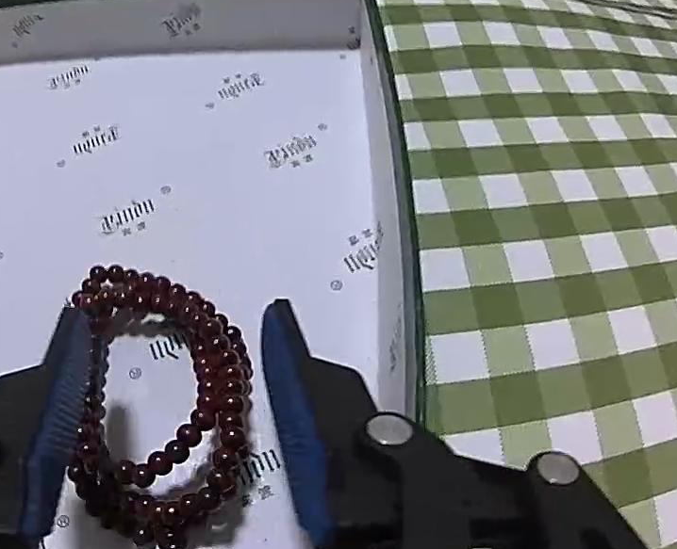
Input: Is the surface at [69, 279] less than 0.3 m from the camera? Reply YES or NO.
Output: YES
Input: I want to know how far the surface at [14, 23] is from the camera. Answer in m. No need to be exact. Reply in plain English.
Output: It's roughly 0.21 m from the lens.
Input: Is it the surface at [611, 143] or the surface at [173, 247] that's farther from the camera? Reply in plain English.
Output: It's the surface at [611, 143].
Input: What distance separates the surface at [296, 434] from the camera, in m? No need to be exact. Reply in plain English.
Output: About 0.10 m from the camera.
